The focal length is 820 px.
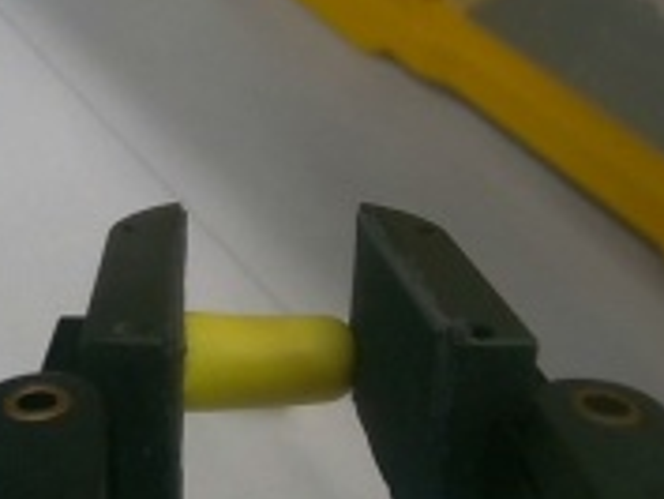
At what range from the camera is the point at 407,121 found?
25.8 cm

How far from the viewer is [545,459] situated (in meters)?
0.072

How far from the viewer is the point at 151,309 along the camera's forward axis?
0.078 meters

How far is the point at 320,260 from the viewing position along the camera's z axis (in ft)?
0.736

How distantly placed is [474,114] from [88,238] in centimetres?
12.5

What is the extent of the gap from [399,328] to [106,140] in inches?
6.97

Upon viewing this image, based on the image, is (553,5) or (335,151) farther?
(335,151)

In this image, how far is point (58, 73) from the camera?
0.256 metres

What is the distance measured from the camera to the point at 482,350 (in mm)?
76

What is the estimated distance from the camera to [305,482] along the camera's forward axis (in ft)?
0.615

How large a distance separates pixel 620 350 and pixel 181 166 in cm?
12.7

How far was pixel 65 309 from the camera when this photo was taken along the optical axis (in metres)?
0.206

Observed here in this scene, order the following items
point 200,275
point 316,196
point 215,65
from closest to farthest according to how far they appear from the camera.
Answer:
point 200,275 → point 316,196 → point 215,65

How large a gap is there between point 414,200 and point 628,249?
0.058 metres

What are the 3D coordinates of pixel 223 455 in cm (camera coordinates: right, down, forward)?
(-2.6, 4.8, 18.8)

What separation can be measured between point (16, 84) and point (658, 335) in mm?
200

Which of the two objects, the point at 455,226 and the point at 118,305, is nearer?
the point at 118,305

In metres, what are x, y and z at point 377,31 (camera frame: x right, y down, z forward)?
(0.013, -0.069, 0.264)

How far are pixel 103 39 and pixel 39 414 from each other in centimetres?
22.5

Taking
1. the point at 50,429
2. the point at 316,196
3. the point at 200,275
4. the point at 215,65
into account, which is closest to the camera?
the point at 50,429

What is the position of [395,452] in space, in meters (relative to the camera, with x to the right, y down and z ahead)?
(0.006, 0.021, 0.087)

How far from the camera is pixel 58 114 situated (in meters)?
0.245

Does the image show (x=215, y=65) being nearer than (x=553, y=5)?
No
